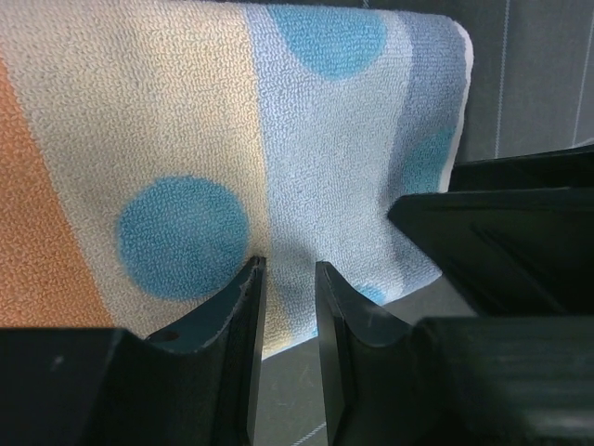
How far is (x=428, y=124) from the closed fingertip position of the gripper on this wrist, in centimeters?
8.8

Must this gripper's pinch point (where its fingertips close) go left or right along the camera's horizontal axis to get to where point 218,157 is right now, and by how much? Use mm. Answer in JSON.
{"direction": "left", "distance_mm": 22}

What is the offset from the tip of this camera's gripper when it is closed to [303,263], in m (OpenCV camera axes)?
(0.006, -0.002, 0.003)

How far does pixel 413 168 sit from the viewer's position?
167 mm

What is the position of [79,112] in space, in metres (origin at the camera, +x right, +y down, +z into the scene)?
(-0.058, -0.030, 0.097)

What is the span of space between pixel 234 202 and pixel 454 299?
189mm

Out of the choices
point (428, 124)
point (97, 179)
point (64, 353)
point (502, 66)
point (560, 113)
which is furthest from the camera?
point (560, 113)

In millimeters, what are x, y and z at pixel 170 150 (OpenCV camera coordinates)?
(-39, -22, 110)

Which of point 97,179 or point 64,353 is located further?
point 97,179

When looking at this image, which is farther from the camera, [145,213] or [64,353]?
[145,213]

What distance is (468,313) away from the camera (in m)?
0.265

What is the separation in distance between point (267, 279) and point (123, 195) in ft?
0.200

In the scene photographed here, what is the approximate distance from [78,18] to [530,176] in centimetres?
18.9

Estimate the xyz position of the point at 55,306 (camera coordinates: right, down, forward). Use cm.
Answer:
(-7.3, 2.4, 10.9)

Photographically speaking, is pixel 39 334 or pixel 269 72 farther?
pixel 269 72

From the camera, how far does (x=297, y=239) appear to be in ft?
0.480

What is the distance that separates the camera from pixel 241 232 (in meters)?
0.133

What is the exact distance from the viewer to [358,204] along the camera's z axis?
6.21 inches

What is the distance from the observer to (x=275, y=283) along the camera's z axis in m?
0.147

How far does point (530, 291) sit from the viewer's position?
0.130 metres

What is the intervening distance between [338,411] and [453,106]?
0.139 m

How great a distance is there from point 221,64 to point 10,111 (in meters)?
0.056

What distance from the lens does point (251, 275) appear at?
12.4 centimetres

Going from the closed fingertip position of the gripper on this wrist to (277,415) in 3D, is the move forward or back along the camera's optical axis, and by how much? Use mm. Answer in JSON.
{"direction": "forward", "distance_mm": 39}

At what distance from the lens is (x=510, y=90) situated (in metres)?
0.223

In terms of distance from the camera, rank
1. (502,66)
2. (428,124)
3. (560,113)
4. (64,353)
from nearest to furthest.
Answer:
(64,353) → (428,124) → (502,66) → (560,113)

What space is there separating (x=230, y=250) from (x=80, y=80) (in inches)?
2.71
